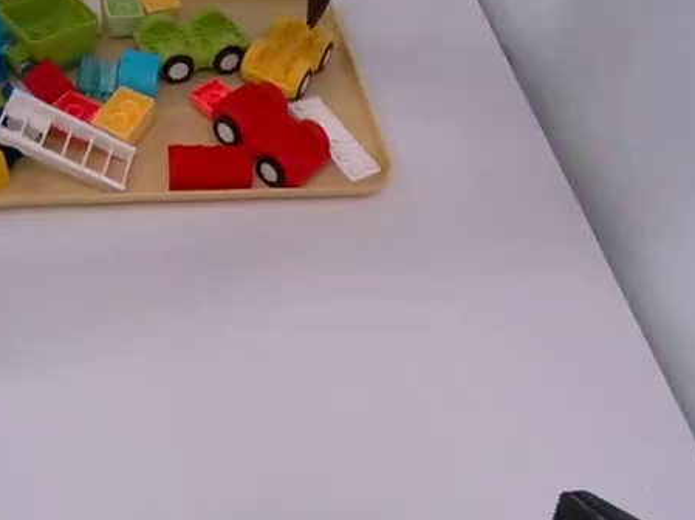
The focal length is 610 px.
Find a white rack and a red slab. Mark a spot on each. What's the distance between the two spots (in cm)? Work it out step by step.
White rack: pixel (62, 140), depth ≈ 45.6 cm
Red slab: pixel (211, 169), depth ≈ 46.3 cm
Offset across the image ≈ 11.4 cm
Depth offset = 46.3 - 45.6 = 0.7 cm
Distance = √(offset across the image² + depth offset²) = √(11.4² + 0.7²) = 11.4 cm
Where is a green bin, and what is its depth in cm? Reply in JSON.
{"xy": [53, 23], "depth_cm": 51.1}
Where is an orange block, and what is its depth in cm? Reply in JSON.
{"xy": [124, 115], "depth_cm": 47.4}
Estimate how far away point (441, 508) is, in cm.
38.0
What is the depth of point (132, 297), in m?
0.423
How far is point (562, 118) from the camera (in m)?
0.594
